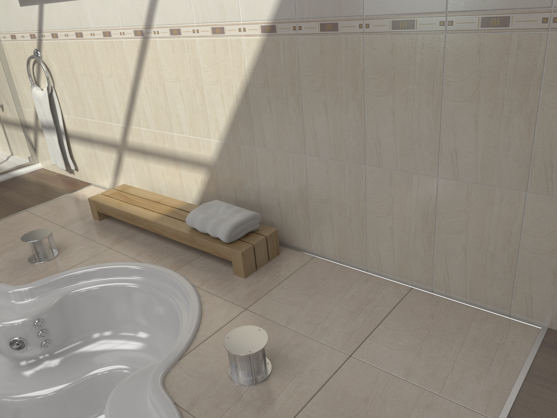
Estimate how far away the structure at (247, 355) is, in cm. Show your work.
Opposite edges: (247, 325), (247, 385)
Actual size ≈ 20.4 cm
Apparent size = 385 − 325 = 60 px
Focal length ≈ 480 px
Distance = focal length × actual size ÷ apparent size = 480 × 20.4 ÷ 60 = 163.2 cm
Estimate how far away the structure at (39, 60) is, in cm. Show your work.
Opposite edges: (33, 51), (50, 93)
Actual size ≈ 31.4 cm
Apparent size = √((50 − 33)² + (93 − 51)²) = 45 px
Distance = focal length × actual size ÷ apparent size = 480 × 31.4 ÷ 45 = 334.9 cm
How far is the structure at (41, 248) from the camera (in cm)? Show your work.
Opposite edges: (33, 230), (47, 261)
Actual size ≈ 17.9 cm
Apparent size = √((47 − 33)² + (261 − 230)²) = 34 px
Distance = focal length × actual size ÷ apparent size = 480 × 17.9 ÷ 34 = 252.7 cm
